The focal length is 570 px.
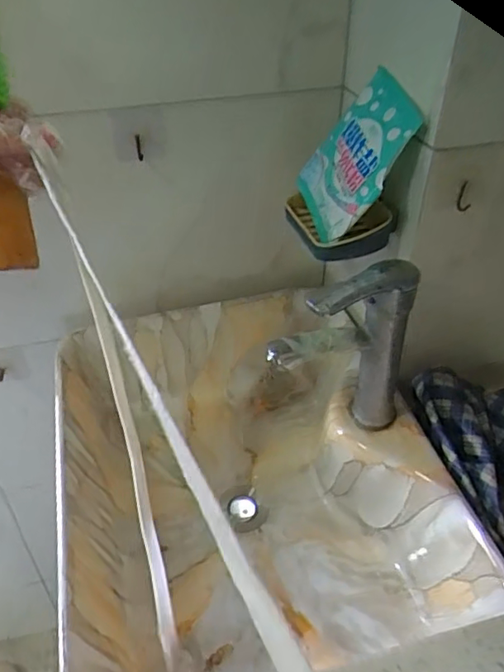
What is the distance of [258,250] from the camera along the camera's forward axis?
76.0cm

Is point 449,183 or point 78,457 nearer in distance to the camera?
point 449,183

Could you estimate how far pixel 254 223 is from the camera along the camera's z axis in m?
0.745

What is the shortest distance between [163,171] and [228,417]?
12.69 inches

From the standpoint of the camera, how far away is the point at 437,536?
0.548m

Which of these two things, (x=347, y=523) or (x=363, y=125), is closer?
(x=363, y=125)

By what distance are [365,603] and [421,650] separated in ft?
0.740

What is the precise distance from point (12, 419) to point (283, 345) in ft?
1.677

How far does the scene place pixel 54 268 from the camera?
0.686m

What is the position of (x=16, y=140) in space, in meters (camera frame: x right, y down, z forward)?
(-0.165, -0.136, 0.391)

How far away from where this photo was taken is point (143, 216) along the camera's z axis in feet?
2.305

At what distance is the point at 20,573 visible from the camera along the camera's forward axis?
1.089m

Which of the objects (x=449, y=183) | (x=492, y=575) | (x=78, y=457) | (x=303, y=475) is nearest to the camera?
(x=492, y=575)

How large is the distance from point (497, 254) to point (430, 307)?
0.300 feet

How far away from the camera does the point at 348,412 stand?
0.627 meters

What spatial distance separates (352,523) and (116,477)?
0.279 m

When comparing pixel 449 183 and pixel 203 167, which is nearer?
pixel 449 183

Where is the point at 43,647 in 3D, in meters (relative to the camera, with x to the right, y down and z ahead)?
(-0.441, 0.657, 1.209)

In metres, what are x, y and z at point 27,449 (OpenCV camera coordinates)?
(-0.348, 0.175, 0.880)

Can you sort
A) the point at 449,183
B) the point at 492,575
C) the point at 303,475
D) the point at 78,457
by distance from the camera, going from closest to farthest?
the point at 492,575 → the point at 449,183 → the point at 78,457 → the point at 303,475

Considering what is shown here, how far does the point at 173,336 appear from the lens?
75.6cm

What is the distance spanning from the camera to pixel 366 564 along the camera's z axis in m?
0.601

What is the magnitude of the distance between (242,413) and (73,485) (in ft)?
0.853
